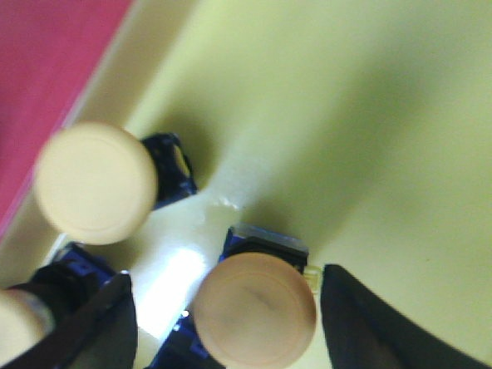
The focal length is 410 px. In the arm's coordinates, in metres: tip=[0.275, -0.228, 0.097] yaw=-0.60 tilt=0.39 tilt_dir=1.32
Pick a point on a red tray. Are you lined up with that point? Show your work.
Red tray: pixel (31, 53)
Spot straight below the gripper: (236, 297)
Gap right in the image ≈ -0.109 m
Gap up in the image ≈ 0.103 m
Image right, in the arm's axes = (cos(yaw), sin(yaw)) = (cos(-0.60), sin(-0.60)) = (0.825, -0.565)
Image up, in the arm's axes = (-sin(yaw), cos(yaw)) = (0.565, 0.825)
Move = gap right × image right + gap up × image up = -0.109 × (0.825, -0.565) + 0.103 × (0.565, 0.825) = (-0.032, 0.147) m
New position = tip + move = (0.275, -0.228) + (-0.032, 0.147) = (0.243, -0.081) m
Distance to move = √((-0.032)² + 0.147²) = 0.150 m
Lined up (within 0.02 m)? 0.150 ≥ 0.02, so no
